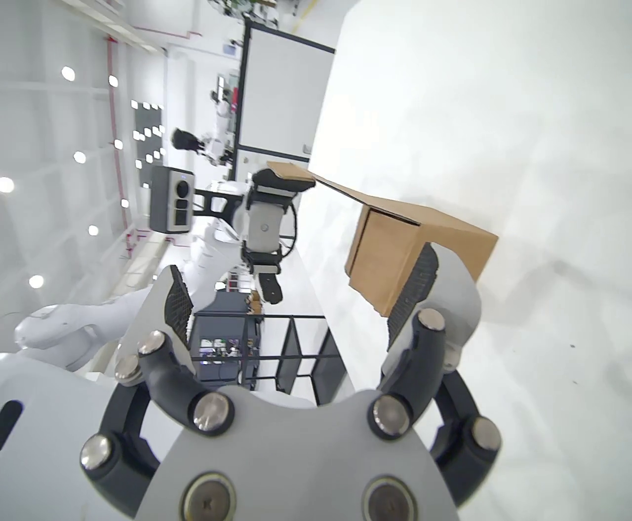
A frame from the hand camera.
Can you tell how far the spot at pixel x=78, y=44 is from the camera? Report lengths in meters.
approx. 3.921m
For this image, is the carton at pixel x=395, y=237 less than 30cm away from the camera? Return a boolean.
true
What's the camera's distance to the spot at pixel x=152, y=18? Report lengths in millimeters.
approx. 4637mm
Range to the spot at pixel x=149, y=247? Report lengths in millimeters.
approx. 5784mm
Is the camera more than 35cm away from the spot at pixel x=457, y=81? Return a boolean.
false
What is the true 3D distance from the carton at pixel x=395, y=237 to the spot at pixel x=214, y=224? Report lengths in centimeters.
approx. 32.4cm
